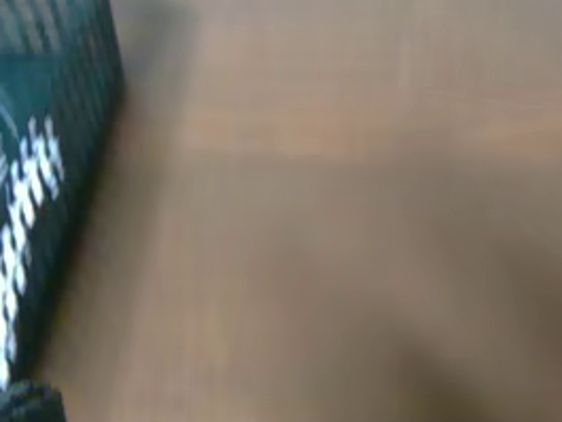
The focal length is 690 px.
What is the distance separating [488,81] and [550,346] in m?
0.180

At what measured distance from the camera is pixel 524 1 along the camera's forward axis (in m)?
0.458

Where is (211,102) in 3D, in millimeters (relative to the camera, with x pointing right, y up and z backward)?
(-40, 65, -424)

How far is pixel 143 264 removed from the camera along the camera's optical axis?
0.358 meters

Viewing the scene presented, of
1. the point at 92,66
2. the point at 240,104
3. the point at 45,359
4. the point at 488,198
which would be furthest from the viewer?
the point at 240,104

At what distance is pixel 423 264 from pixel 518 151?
9.6 centimetres

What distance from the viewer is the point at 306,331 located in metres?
0.325

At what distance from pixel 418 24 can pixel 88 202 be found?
0.238 meters

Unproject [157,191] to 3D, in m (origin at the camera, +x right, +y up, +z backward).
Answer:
(-0.064, 0.011, -0.385)

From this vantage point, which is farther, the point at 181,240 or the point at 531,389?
the point at 181,240

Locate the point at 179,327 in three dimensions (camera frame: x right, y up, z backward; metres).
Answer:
(-0.046, -0.054, -0.333)

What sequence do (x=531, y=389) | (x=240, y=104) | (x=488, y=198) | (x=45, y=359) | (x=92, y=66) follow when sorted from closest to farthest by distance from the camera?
(x=531, y=389), (x=45, y=359), (x=488, y=198), (x=92, y=66), (x=240, y=104)

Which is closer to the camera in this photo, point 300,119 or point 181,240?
point 181,240

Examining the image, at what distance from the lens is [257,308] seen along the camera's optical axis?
33.5cm

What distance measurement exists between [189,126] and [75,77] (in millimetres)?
75

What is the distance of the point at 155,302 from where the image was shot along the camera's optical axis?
344mm

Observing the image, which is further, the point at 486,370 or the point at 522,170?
the point at 522,170

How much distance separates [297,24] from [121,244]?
194mm

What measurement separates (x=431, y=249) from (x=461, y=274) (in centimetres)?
2.1

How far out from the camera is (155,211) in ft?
1.240

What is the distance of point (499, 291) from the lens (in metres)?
0.325

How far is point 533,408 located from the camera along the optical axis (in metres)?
0.289

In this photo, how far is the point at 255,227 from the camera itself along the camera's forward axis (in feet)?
1.194
